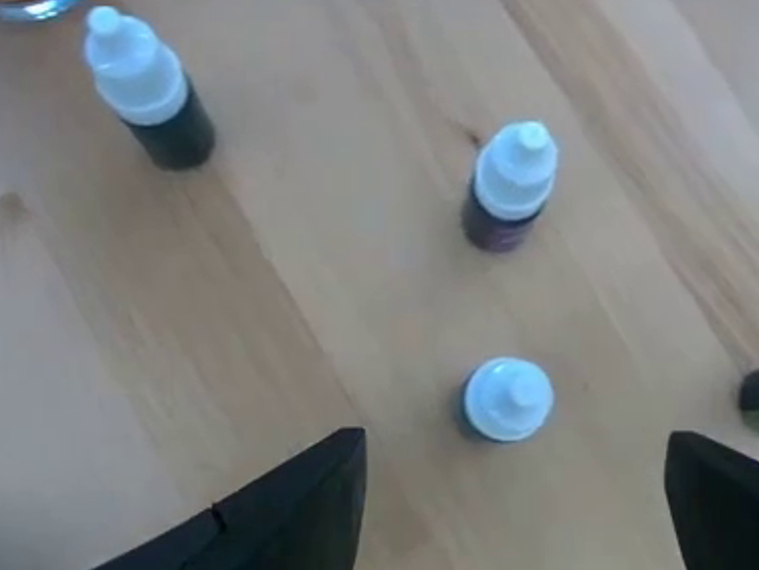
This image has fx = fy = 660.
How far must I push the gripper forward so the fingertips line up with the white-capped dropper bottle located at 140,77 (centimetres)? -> 4.8 cm
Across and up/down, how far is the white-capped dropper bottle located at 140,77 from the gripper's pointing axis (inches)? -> left by 3.0 in / up by 2.4 in
